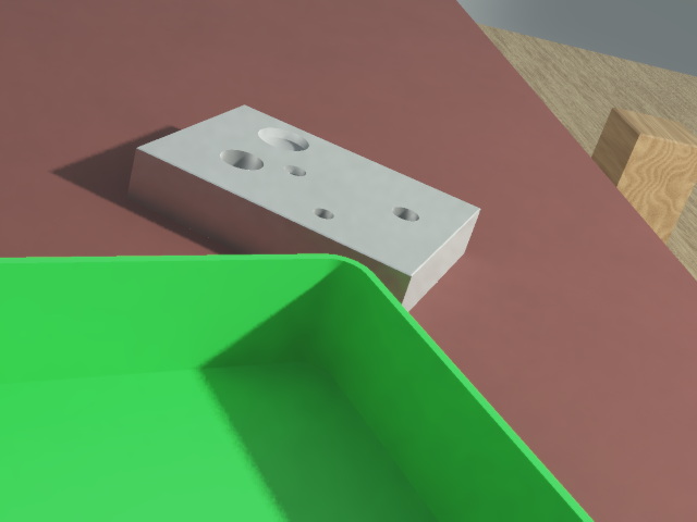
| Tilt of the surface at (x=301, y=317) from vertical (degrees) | 0° |
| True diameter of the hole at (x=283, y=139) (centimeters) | 2.5 centimeters |
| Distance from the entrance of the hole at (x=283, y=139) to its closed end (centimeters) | 0.5 centimeters |
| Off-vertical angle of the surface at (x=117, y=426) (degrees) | 90° |
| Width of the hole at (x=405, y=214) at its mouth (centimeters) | 1.3 centimeters |
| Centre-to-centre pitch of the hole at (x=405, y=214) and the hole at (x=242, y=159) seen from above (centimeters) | 7.6 centimeters |
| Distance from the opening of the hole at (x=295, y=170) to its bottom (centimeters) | 0.4 centimeters |
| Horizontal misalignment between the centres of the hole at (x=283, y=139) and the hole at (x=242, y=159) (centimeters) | 4.0 centimeters |
